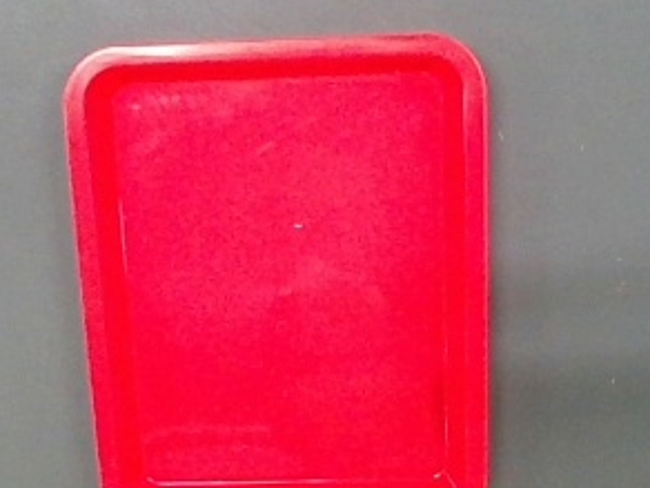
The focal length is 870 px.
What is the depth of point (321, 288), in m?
0.59
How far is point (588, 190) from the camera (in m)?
0.58
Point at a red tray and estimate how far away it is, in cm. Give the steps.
Position in the image: (281, 192)
Opposite edges: (82, 295), (487, 277)
Size in pixels = sqrt((487 - 82)^2 + (295 - 277)^2) = 405 px
Actual size: about 27.0 cm
Depth = focal length * actual size / size in pixels = 870 * 27.0 / 405 = 58.0 cm
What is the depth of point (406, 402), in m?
0.61
